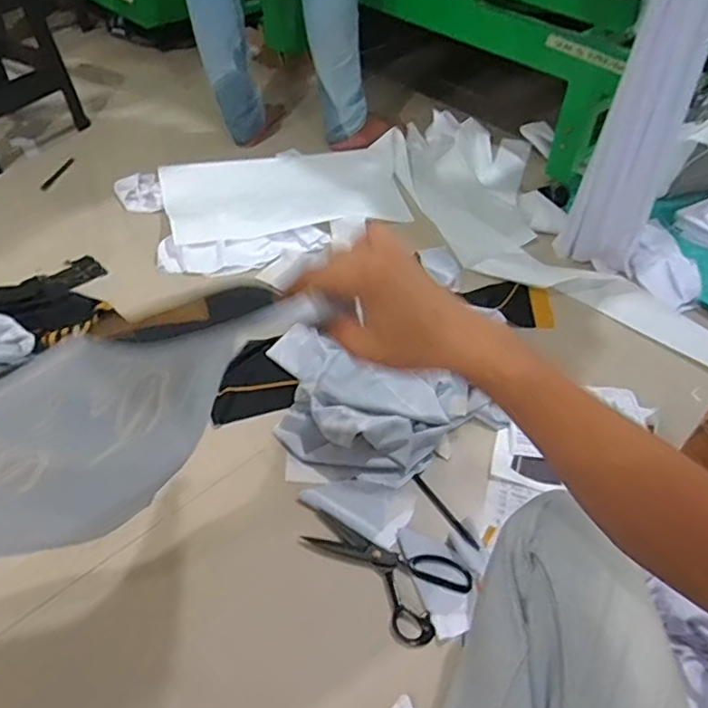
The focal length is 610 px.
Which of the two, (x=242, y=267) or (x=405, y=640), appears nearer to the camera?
(x=405, y=640)

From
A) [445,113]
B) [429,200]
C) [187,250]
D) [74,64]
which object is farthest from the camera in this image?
[74,64]

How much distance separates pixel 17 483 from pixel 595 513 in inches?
18.70

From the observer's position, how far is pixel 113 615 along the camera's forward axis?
751 mm

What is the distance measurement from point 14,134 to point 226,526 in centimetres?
133.8

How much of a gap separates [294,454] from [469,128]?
1.085 meters

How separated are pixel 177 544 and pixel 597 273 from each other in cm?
93.3

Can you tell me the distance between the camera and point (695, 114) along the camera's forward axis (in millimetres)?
1149

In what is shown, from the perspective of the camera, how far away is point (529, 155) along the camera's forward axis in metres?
1.638

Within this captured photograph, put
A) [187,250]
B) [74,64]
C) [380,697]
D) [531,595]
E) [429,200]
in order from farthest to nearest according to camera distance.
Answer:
[74,64] → [429,200] → [187,250] → [380,697] → [531,595]

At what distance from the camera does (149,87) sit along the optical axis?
6.936 ft

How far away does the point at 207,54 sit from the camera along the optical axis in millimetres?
1461

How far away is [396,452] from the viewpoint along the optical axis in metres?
0.880

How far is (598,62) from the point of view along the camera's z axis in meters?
1.212

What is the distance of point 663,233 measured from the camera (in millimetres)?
1302

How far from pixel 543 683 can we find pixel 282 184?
1186 millimetres

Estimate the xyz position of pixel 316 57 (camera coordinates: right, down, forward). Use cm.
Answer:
(-9.0, -71.3, 145.1)

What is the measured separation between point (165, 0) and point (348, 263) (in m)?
2.027

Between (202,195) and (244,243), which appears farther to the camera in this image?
(202,195)

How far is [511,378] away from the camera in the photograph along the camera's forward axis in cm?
40.5

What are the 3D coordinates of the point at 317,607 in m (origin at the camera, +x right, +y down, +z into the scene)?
(-0.046, 0.321, 0.772)

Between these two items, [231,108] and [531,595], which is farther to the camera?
[231,108]

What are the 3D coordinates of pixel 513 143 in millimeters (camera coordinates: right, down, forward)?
(441, -581, 1664)
